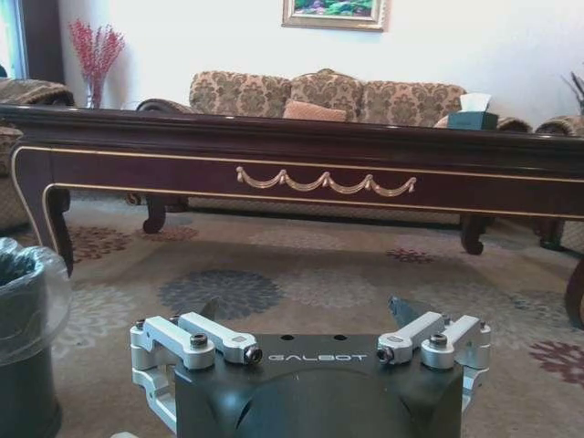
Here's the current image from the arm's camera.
> The point at (287, 271) to the table near (275, 155), how far? I need it in mm. Return JSON.
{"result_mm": 529}
> does the table near (275, 155) exceed 600mm in distance from the camera
Return JSON.
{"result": true}
> What distance is the point at (310, 185) from the camera at? I need it in mm. Return JSON.
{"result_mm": 917}
> Distance of the point at (287, 271) from the lens? I need it in mm. Return JSON.
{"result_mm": 1298}
> I want to know how far the point at (227, 154) is from the point at (107, 275). I need it in mm. Return JSON.
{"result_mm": 615}
> please estimate depth for the point at (467, 32)
I need it in mm. Return JSON.
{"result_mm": 2717}
